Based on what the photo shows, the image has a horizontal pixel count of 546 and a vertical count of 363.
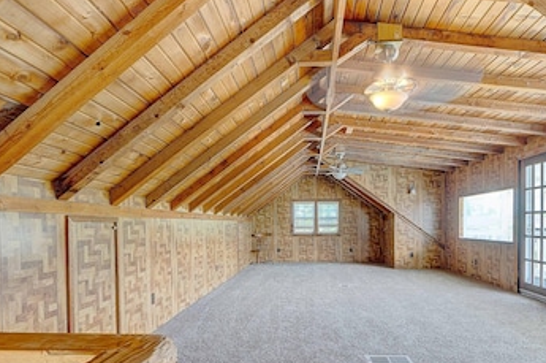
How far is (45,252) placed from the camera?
2.58 metres

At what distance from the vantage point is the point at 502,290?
6.07m

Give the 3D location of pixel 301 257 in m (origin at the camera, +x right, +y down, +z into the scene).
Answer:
(0.83, 2.22, 10.57)

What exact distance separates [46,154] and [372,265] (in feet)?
28.3

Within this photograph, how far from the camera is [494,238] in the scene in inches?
272

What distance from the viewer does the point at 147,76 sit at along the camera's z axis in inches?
95.6

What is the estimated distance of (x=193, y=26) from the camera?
2304mm

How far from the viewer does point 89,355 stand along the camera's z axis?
759 mm

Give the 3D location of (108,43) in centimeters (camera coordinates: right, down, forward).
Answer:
(-76, -62, 190)

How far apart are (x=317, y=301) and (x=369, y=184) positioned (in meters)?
4.41

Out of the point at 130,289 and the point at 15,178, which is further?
the point at 130,289

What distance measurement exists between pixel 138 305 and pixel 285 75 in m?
2.71

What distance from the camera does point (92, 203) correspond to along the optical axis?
3124 mm

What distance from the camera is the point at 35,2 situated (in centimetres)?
158

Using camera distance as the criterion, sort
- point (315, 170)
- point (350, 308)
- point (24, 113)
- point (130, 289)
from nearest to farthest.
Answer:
1. point (24, 113)
2. point (130, 289)
3. point (350, 308)
4. point (315, 170)

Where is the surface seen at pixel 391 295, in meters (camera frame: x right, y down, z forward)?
(1.90, 1.85, 5.82)

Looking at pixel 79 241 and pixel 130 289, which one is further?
pixel 130 289

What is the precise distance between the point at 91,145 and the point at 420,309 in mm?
4339

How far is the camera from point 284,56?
3299mm

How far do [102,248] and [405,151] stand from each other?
6.14m

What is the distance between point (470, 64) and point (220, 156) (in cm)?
267

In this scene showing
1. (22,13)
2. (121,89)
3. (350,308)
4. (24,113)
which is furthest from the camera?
(350,308)
